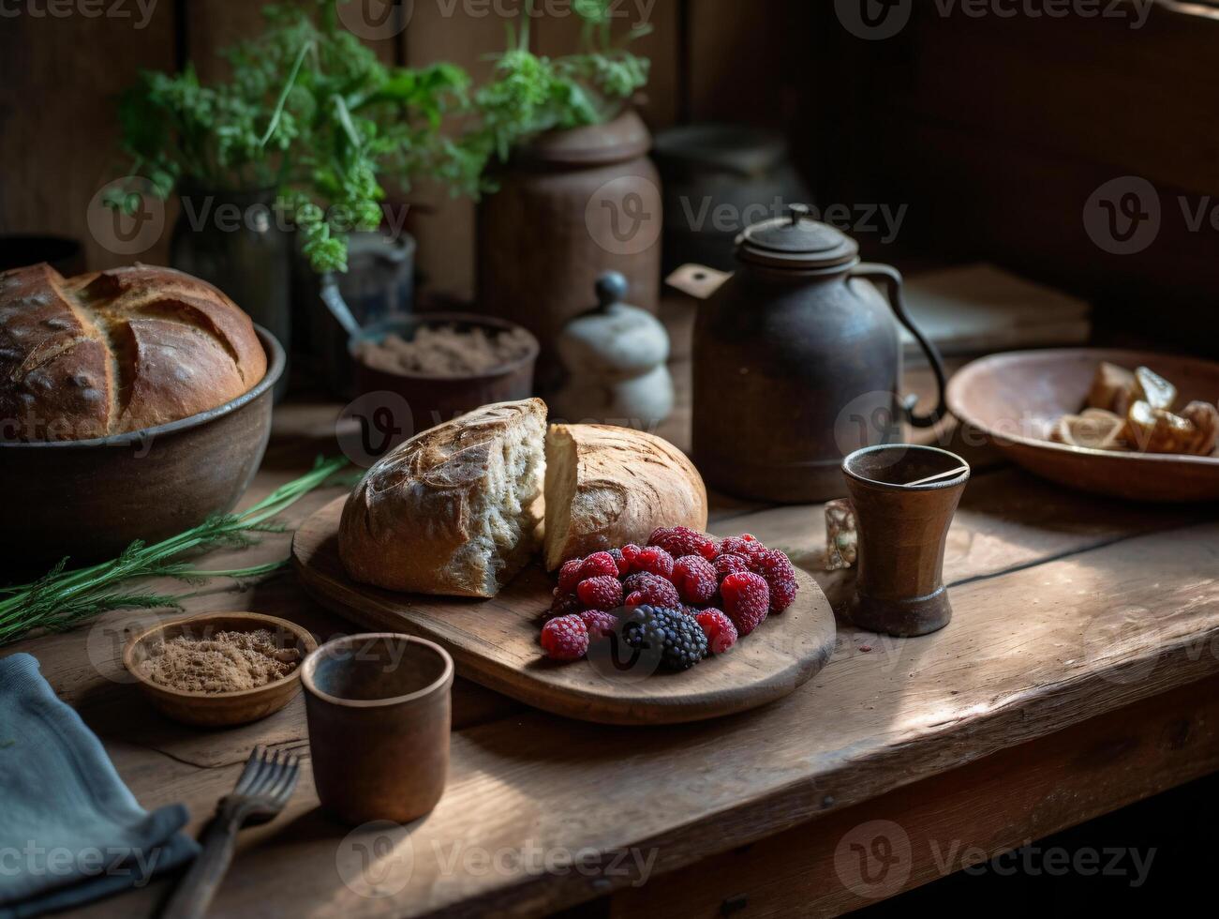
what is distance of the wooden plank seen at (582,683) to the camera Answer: The wooden plank seen at (582,683) sits about 110.3 cm away.
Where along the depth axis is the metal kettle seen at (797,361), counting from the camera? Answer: The camera is 136.0 cm from the metal kettle seen at (797,361).
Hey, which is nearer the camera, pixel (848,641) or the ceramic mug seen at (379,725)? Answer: Looks like the ceramic mug seen at (379,725).
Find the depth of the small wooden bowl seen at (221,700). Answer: Around 109.2 cm.
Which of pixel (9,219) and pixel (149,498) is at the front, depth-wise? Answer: Should be pixel (149,498).
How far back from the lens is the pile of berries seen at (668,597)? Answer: Maybe 113.6 cm.
